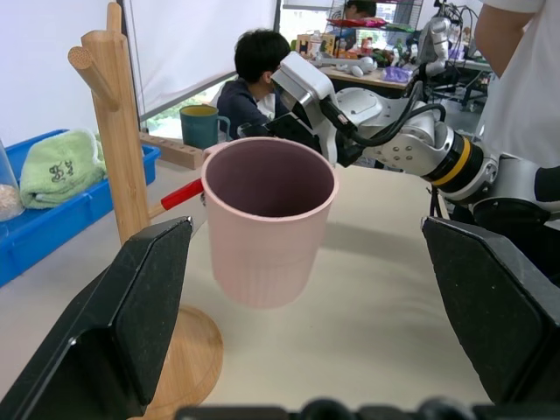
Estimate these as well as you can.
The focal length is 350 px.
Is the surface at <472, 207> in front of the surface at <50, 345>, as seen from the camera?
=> no
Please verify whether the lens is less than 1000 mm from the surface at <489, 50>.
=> yes
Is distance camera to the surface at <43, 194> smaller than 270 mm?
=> no
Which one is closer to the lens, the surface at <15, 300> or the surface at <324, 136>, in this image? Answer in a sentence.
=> That would be the surface at <324, 136>.
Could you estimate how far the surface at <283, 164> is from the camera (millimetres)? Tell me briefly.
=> 263 mm, roughly.
